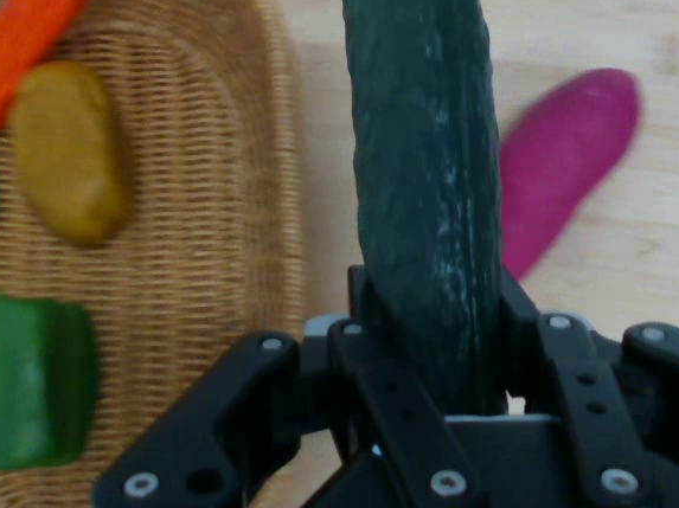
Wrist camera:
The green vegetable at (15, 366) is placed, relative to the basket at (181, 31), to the left in this shot.
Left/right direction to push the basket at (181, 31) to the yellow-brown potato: left.
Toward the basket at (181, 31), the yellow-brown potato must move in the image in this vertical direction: up.
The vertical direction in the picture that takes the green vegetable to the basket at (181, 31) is up.
